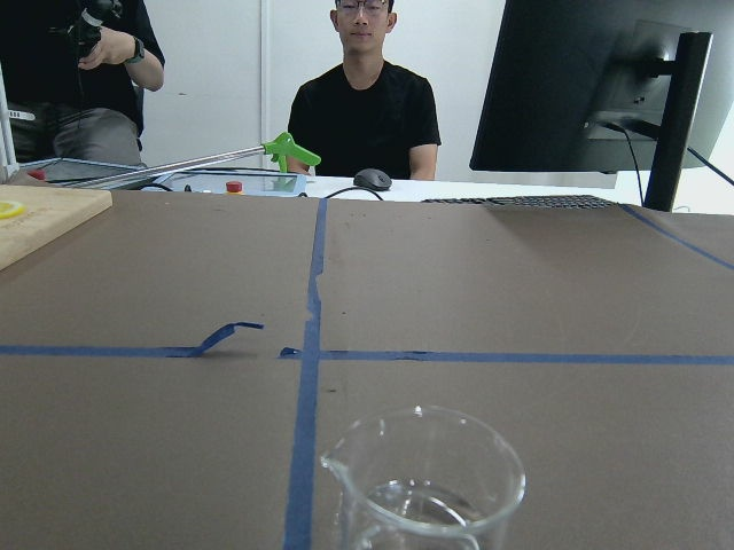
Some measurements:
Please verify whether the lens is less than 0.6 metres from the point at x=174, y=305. yep
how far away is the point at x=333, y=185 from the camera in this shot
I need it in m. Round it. Around 1.27 metres.
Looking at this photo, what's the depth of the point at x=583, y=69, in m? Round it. That's 0.73 metres.
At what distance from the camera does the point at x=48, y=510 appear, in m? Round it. The depth is 0.19 metres.
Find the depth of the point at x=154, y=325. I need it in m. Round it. Approximately 0.33 metres.
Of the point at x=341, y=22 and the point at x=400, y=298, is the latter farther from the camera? nope
